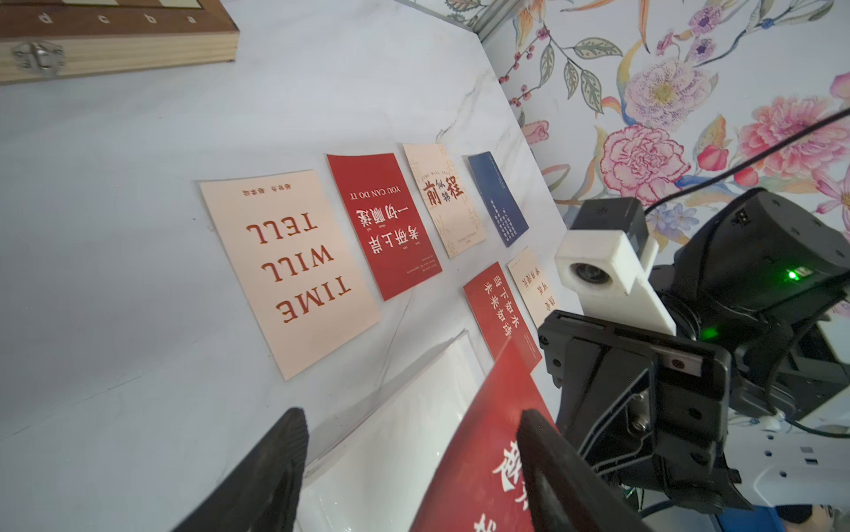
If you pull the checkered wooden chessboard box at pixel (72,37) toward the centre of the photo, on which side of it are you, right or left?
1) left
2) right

2) right

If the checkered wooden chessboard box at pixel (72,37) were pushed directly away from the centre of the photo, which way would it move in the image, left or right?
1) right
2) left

2) left

